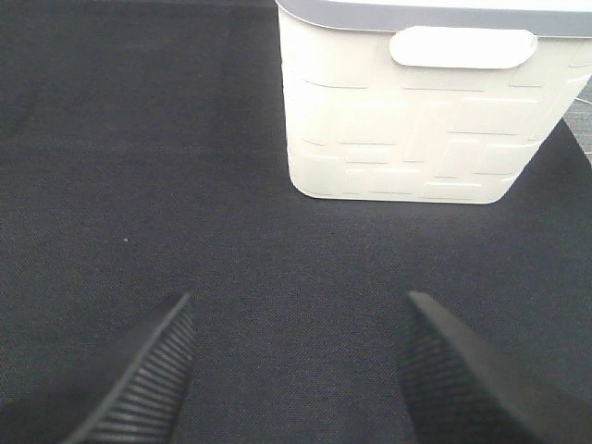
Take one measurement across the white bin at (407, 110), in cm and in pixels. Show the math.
Physical size ≈ 21.0 cm
Edges: (284, 102), (573, 102)
Apparent size = 573 − 284 = 289 px
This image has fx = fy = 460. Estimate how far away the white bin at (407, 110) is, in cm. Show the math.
Depth = focal length × physical size / apparent size = 460 × 21.0 / 289 = 33.4 cm
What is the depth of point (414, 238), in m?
0.422
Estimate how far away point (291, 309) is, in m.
0.373
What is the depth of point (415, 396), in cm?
11.0
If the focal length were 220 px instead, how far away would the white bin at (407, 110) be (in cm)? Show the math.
Depth = focal length × physical size / apparent size = 220 × 21.0 / 289 = 16.0 cm
